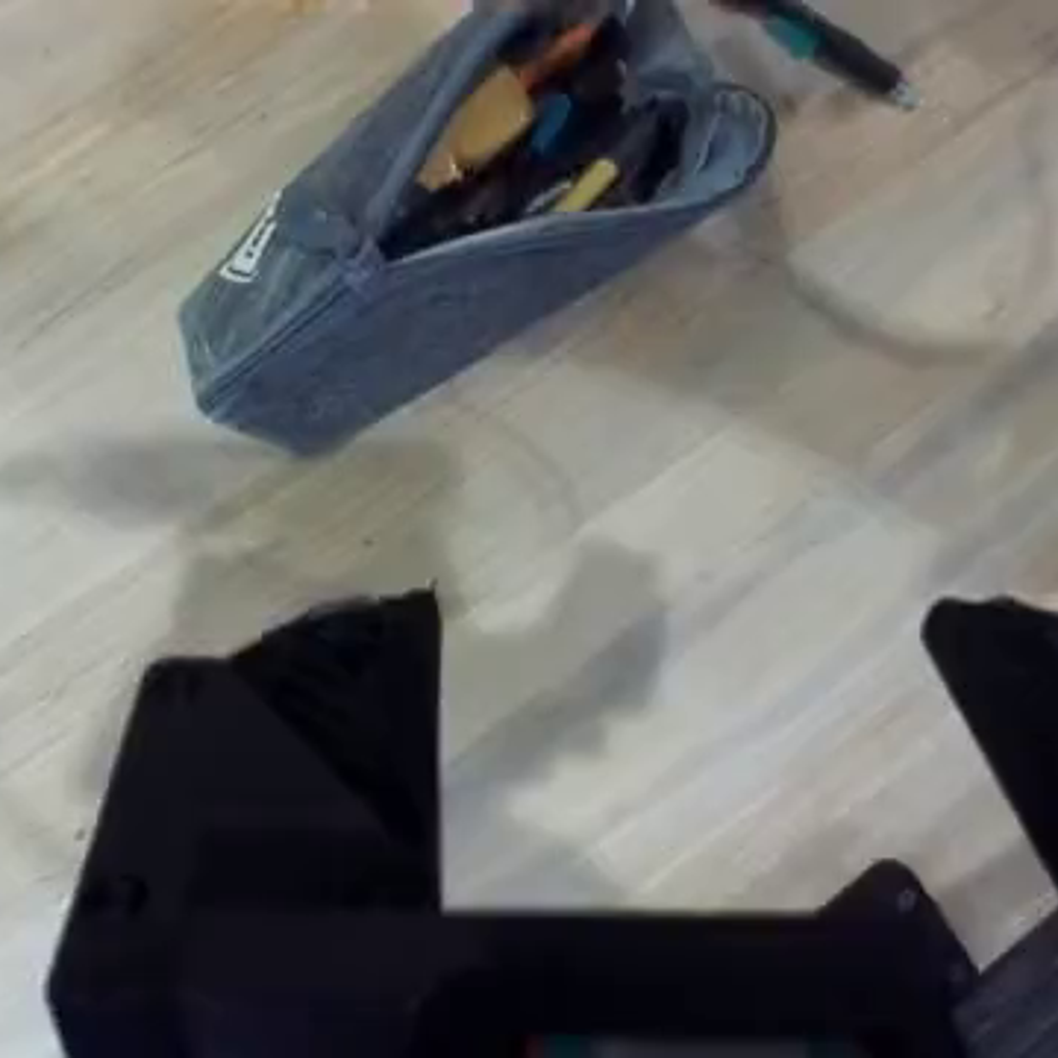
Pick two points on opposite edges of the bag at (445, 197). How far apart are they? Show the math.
Actual size: about 9.6 cm
Endpoints: (381, 95), (527, 326)
Size in the image = sqrt((527 - 381)^2 + (326 - 95)^2) = 273 px
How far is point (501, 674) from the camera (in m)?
0.44
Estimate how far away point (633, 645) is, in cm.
44.8
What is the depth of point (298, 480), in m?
0.42
